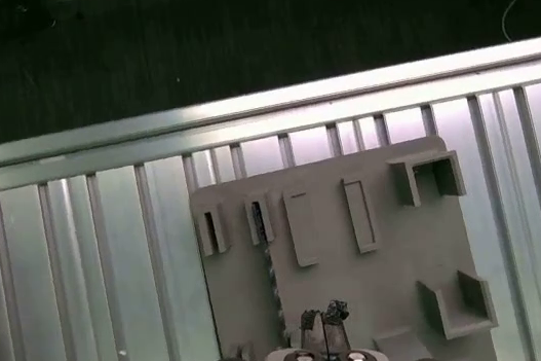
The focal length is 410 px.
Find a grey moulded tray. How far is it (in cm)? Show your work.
Pixel: (363, 228)
Edges: (214, 314), (471, 256)
Span in pixels = sqrt((471 - 214)^2 + (314 - 256)^2) = 263 px
True span ≈ 20.7 cm
Depth = focal length * true span / span in pixels = 410 * 20.7 / 263 = 32.3 cm
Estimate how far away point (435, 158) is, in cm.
28.6
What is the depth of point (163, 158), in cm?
32.9
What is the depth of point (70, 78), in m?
1.172
